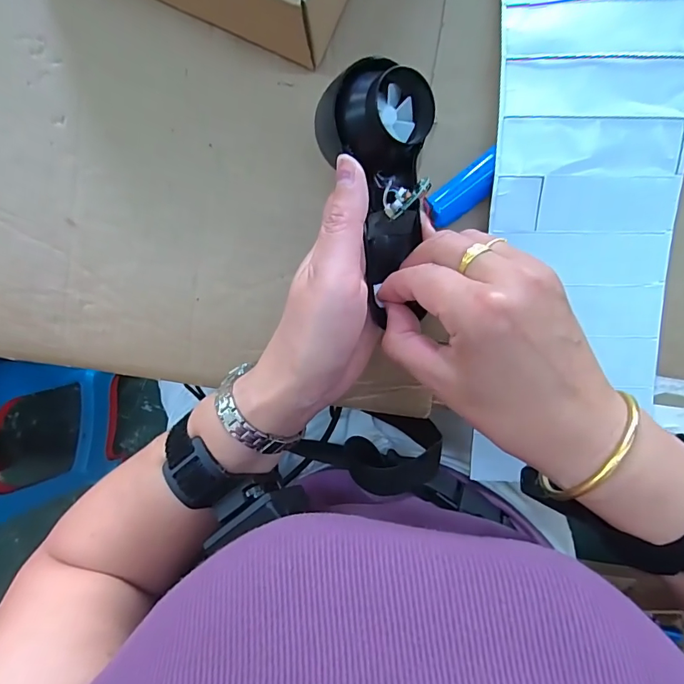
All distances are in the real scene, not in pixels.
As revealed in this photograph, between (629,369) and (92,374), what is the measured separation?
38.08 inches

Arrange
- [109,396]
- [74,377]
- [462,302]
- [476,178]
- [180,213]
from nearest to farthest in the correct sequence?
[462,302]
[476,178]
[180,213]
[74,377]
[109,396]

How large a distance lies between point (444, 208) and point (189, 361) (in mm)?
214

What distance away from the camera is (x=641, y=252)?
1.044 ft

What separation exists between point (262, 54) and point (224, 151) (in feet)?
0.238

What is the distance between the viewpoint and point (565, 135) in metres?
0.299

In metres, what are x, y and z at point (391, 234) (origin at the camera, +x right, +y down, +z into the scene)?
(0.031, -0.066, 0.281)

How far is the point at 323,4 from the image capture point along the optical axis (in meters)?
0.314

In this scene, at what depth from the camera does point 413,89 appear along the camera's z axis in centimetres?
24.4

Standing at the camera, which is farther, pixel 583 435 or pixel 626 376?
pixel 626 376

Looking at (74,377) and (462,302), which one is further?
(74,377)

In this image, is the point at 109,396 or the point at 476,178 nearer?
the point at 476,178

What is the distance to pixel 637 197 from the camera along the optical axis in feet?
1.014

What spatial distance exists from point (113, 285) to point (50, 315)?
52 millimetres

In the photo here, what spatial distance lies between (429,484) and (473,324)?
0.168 m

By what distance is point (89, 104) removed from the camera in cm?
33.2

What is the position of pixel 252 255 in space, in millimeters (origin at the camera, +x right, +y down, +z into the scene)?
(-66, -63, 333)

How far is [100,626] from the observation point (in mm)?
239

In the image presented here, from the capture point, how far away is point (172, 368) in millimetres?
343

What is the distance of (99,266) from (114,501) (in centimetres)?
17.5

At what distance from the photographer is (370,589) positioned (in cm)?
23.4

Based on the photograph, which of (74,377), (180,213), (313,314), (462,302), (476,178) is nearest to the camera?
(462,302)

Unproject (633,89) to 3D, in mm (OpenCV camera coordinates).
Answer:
(186, -161, 290)
